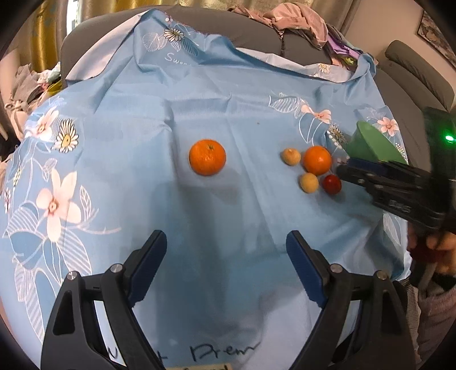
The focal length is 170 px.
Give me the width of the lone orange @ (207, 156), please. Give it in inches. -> 1.6 inches
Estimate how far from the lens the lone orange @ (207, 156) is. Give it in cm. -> 18.0 centimetres
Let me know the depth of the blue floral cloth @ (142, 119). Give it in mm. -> 190 millimetres
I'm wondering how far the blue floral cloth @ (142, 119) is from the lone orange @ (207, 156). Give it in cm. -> 10.2 centimetres
